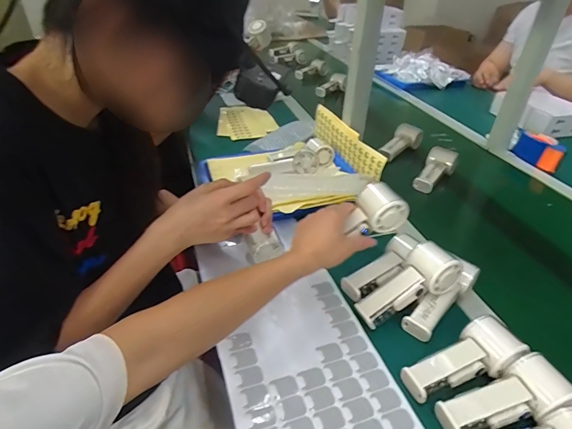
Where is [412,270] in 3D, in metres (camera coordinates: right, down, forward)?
(0.182, 0.081, 0.533)

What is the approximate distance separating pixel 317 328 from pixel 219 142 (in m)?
0.680

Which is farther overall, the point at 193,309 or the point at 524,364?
the point at 524,364

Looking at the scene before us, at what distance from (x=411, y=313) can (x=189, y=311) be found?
31.6cm

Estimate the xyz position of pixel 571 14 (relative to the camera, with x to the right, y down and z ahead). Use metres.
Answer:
(1.009, -0.707, 1.315)

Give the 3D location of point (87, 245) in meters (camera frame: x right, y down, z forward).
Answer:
(-0.263, 0.041, 0.487)

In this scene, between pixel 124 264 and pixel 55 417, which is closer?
pixel 55 417

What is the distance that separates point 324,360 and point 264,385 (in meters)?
0.085

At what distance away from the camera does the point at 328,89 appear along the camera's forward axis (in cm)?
132.1

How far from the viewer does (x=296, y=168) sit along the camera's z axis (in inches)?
31.15

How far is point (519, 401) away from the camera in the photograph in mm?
412

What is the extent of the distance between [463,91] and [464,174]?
0.547 metres

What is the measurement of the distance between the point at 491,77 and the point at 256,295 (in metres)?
1.475

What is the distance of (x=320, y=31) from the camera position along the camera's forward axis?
2380 millimetres

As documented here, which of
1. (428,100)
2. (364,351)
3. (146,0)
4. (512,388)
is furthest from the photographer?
(428,100)

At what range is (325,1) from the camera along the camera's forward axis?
225.1cm

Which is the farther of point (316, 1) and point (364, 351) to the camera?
point (316, 1)

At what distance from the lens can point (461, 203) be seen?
45.10 inches

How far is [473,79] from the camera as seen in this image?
145.2 cm

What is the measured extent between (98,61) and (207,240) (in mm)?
238

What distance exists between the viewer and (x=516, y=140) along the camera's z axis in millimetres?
992

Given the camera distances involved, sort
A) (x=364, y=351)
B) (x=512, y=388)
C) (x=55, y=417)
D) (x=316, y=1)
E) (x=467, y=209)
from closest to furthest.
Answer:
1. (x=55, y=417)
2. (x=512, y=388)
3. (x=364, y=351)
4. (x=467, y=209)
5. (x=316, y=1)

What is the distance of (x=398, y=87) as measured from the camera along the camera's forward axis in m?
1.459
